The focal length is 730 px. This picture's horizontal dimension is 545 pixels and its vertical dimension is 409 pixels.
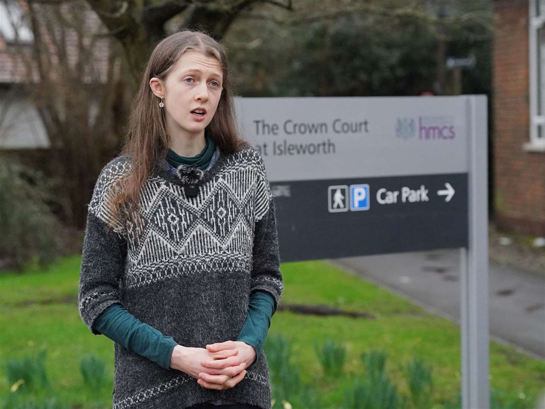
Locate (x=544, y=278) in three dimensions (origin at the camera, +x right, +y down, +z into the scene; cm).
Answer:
(316, 86, 847)

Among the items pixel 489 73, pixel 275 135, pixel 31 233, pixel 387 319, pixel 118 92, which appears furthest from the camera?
pixel 489 73

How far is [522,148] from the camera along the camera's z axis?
11.5 meters

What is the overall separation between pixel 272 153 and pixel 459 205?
1.08m

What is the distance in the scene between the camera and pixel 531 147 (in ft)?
36.7

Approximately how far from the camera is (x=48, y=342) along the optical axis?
5.68 m

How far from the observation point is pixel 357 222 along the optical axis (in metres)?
3.58

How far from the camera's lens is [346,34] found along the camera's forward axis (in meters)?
14.9

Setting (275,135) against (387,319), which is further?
(387,319)

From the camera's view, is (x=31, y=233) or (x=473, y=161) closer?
(x=473, y=161)

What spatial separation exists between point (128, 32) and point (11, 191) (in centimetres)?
520

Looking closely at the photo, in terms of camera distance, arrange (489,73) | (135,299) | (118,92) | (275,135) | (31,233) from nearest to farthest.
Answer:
(135,299) < (275,135) < (31,233) < (118,92) < (489,73)

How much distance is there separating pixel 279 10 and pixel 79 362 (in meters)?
6.39

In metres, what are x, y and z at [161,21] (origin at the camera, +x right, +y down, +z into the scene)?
(-0.68, -1.12, 4.46)

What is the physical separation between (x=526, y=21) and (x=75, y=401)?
9395 mm

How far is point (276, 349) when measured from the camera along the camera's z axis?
4.27m

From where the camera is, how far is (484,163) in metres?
3.86

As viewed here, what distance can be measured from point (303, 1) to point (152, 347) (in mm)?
4557

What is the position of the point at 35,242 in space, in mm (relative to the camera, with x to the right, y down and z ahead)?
(-3042, 493, 9344)

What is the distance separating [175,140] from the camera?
204cm

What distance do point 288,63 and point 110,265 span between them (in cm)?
1364

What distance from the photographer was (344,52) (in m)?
15.1

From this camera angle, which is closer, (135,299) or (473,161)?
(135,299)
